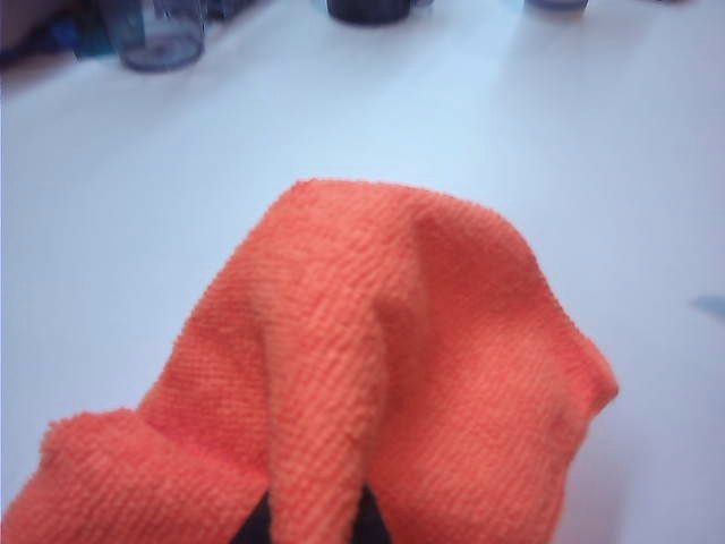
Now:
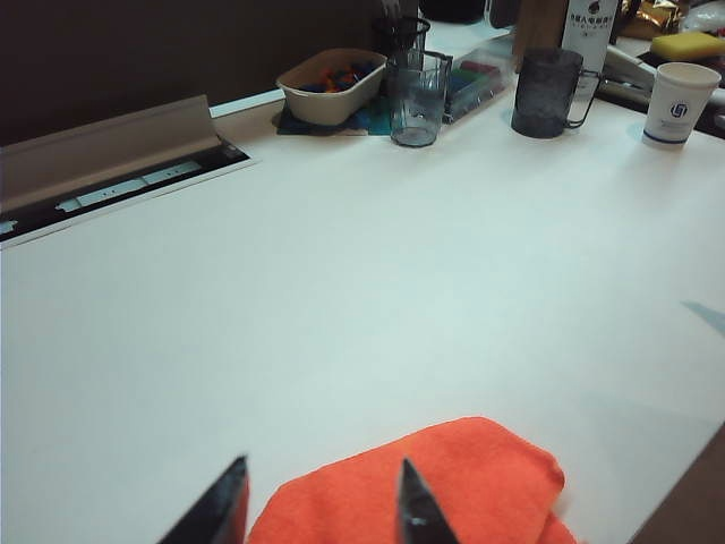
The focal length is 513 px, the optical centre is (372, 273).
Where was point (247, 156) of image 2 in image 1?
out of view
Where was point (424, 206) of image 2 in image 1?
[181, 190]
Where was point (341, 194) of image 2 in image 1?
[4, 193]
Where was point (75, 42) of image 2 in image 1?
out of view
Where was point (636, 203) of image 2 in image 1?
[547, 116]
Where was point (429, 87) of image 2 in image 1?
out of view
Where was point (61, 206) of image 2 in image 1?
out of view
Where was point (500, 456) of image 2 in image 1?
out of view
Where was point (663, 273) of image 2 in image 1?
[633, 248]
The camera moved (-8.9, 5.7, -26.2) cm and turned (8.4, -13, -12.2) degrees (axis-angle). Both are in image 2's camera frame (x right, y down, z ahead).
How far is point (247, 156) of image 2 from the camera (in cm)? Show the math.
Match in image 1: out of view, so can't triangulate
Depth ≈ 65.5 cm
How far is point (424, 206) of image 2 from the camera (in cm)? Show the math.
Match in image 1: (181, 190)
Lens distortion: small
With the camera's turn undone = (181, 190) rotated by (-8.4, 13, 12.2) degrees = (319, 244)
Parallax in x = 319 - 424 = -105 px
Pixels from centre = 319 - 372 = -53 px
Depth = (focal length * move right - pixels from centre * move ahead) / parallax = (513 * (-8.9) - (-53) * (-26.2)) / (-105) = (-4565.7 - 1388.6) / (-105) = -5954.3 / (-105) = 56.7 cm
